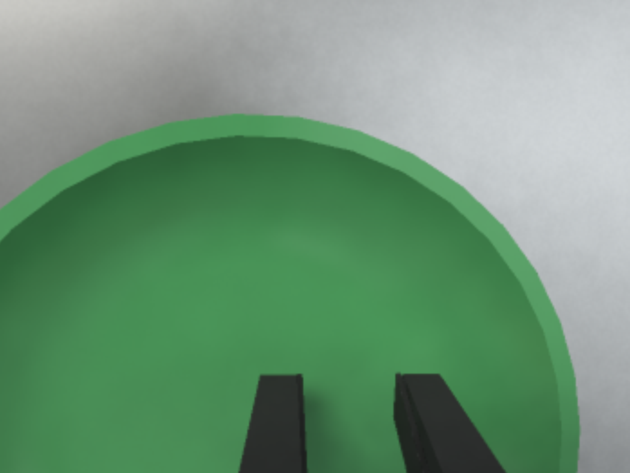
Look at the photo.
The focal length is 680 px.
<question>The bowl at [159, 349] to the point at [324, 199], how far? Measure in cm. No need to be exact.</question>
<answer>approx. 4cm</answer>
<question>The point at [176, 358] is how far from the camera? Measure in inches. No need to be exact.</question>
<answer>approx. 4in</answer>
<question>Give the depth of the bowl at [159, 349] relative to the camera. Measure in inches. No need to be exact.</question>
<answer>approx. 4in</answer>
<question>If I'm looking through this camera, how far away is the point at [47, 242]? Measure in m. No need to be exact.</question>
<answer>approx. 0.10m</answer>
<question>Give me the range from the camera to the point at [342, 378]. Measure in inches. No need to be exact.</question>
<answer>approx. 5in</answer>
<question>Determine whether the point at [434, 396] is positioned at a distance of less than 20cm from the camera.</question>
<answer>yes</answer>
